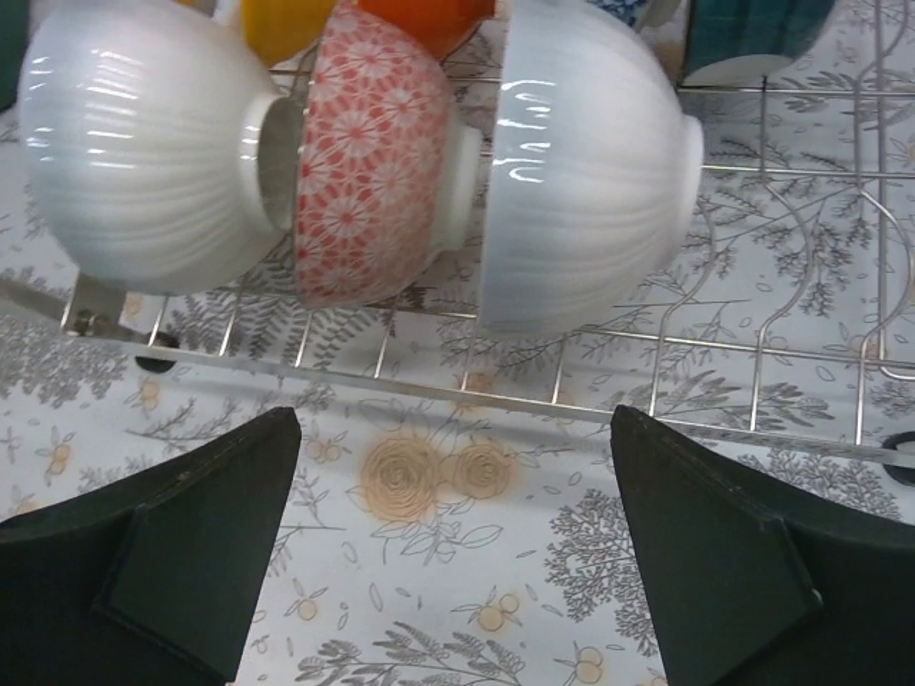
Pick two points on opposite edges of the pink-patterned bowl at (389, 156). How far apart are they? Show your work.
Actual span: about 9.3 cm
Edge pixels: (367, 302), (407, 36)
Span in pixels = sqrt((407 - 367)^2 + (302 - 36)^2) = 269 px
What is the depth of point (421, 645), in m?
0.26
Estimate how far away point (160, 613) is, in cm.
8.2
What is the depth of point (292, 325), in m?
0.31
